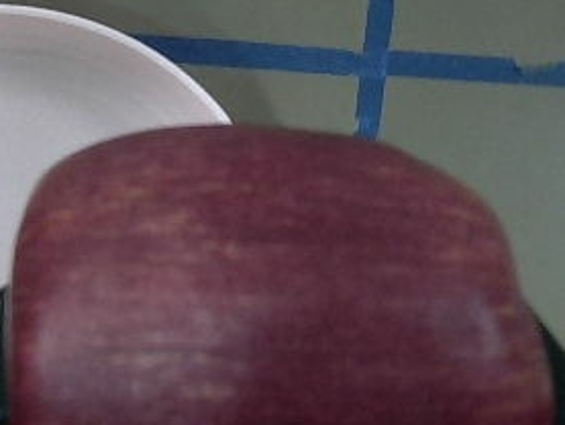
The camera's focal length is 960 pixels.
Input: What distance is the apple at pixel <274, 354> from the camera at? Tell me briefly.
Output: The distance from the camera to the apple at pixel <274, 354> is 4.7 in.
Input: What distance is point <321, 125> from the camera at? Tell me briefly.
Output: The distance from the camera to point <321, 125> is 14.2 in.
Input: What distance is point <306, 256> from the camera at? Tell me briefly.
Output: The distance from the camera to point <306, 256> is 5.0 in.
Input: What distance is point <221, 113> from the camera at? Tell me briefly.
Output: The distance from the camera to point <221, 113> is 12.7 in.
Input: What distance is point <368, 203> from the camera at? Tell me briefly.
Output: The distance from the camera to point <368, 203> is 5.3 in.
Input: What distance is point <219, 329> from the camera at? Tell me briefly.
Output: The distance from the camera to point <219, 329> is 4.7 in.
